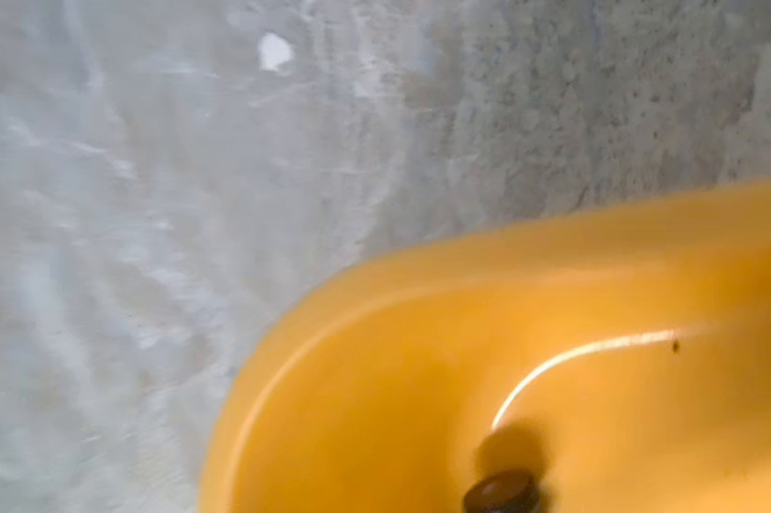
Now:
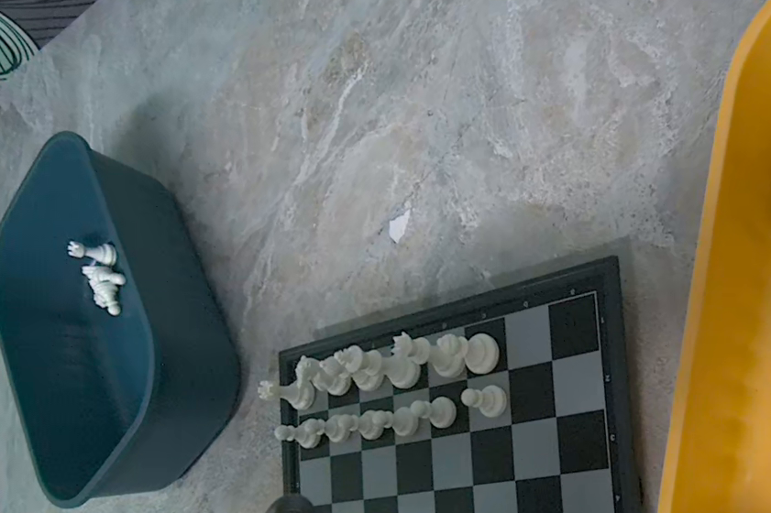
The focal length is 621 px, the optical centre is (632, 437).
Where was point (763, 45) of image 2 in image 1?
[263, 487]
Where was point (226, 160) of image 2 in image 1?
out of view
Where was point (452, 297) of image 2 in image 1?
out of view
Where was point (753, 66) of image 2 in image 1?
out of view
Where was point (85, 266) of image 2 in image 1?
out of view
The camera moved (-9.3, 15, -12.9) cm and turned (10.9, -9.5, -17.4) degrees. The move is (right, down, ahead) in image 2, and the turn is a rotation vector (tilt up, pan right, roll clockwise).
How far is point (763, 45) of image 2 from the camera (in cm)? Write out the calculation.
In image 1: (263, 487)
Lens distortion: small, but non-square pixels can throw off triangulation
Estimated depth ≈ 23.3 cm
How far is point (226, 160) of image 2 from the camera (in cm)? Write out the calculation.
In image 1: out of view, so can't triangulate
Estimated depth ≈ 47.3 cm
